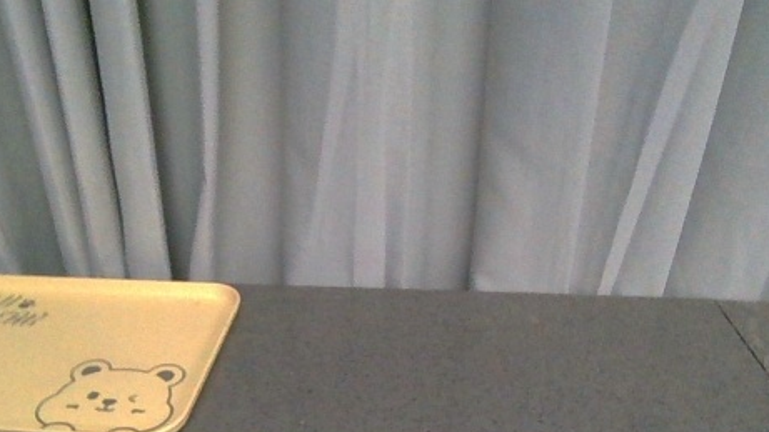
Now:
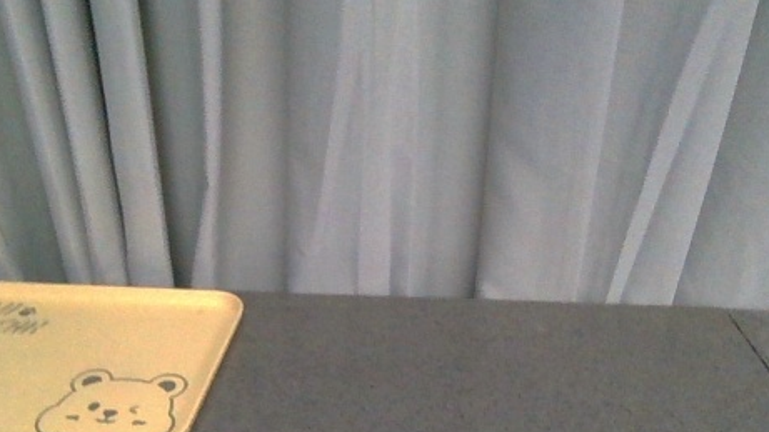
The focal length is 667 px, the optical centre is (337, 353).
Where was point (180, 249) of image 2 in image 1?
[178, 243]
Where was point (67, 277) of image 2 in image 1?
[66, 271]
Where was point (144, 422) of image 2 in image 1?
[143, 411]
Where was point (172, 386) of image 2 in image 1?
[170, 375]
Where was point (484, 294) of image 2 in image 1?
[478, 286]
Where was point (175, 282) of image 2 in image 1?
[173, 275]
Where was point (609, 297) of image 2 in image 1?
[601, 289]
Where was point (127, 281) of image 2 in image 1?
[125, 274]
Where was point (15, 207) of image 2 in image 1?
[15, 201]
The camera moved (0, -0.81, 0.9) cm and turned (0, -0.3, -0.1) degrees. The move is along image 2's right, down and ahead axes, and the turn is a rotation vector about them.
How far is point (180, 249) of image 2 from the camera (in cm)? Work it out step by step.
Same point in image 1: (178, 243)
Lens distortion: small
Corrected for the turn = (178, 243) rotated by (0, 0.3, 0.1) degrees = (182, 243)
Shift in y = 243 - 249 = -6 px, too small to triangulate
Depth by eye ≈ 66.8 cm
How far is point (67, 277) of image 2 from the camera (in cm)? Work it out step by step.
Same point in image 1: (66, 271)
Lens distortion: small
Corrected for the turn = (66, 271) rotated by (0, 0.3, 0.1) degrees = (70, 271)
Shift in y = 271 - 277 = -6 px, too small to triangulate
Depth by eye ≈ 68.5 cm
